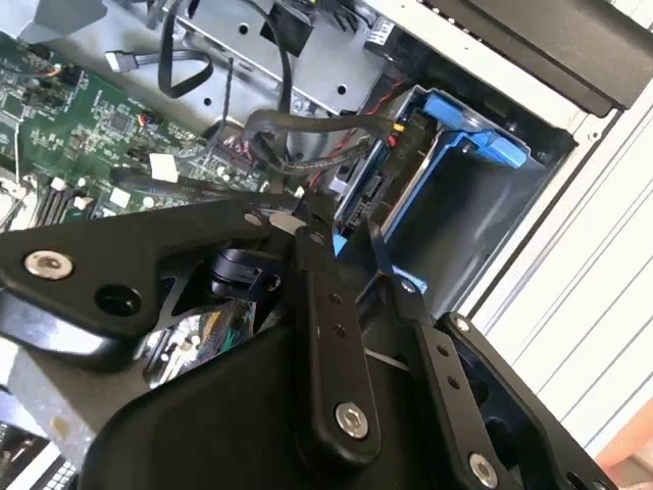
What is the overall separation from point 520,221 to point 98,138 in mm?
299

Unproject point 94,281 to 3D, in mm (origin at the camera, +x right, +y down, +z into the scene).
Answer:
(-38, 6, 67)

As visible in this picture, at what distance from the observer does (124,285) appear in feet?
0.226

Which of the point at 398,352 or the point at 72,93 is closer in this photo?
the point at 398,352

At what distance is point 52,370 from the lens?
62 mm

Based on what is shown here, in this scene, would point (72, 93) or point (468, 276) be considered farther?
point (72, 93)

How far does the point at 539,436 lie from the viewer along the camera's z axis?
0.083m

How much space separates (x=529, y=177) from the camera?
188mm

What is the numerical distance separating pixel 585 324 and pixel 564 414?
0.321 ft

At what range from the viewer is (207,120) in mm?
313

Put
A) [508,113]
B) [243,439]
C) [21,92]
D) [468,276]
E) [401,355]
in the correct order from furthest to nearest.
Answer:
1. [21,92]
2. [468,276]
3. [508,113]
4. [401,355]
5. [243,439]

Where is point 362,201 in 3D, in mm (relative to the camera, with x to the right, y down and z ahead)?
(17, -20, 185)

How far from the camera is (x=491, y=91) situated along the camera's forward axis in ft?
0.527

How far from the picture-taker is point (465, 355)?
0.107m

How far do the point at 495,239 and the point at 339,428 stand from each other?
154 millimetres

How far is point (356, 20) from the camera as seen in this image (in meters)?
0.202

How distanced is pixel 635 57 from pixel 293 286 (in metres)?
0.155

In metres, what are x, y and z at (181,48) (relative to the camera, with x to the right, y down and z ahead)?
(-0.106, -0.144, 0.295)

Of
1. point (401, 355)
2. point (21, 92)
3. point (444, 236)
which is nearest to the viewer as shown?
point (401, 355)

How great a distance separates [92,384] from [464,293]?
15.8cm

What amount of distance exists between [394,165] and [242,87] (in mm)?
183

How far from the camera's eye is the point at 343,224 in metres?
0.187

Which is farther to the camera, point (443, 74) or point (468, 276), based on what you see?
point (468, 276)
